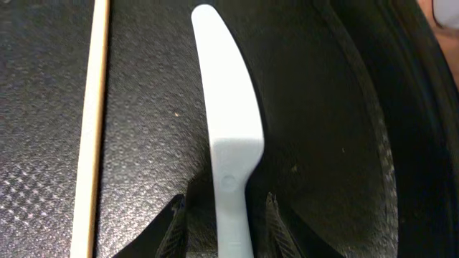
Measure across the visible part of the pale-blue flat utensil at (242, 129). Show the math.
Real size: about 2.3 cm
Edges: (208, 133), (262, 127)
Size in the image = sqrt((262 - 208)^2 + (133 - 127)^2) = 54 px
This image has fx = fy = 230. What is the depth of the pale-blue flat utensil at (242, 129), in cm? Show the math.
Depth = focal length * real size / size in the image = 230 * 2.3 / 54 = 9.8 cm
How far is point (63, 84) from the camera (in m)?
0.109
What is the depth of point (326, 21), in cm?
10.5
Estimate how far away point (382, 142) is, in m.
0.099
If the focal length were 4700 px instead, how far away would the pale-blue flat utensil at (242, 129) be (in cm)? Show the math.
Depth = focal length * real size / size in the image = 4700 * 2.3 / 54 = 200.2 cm
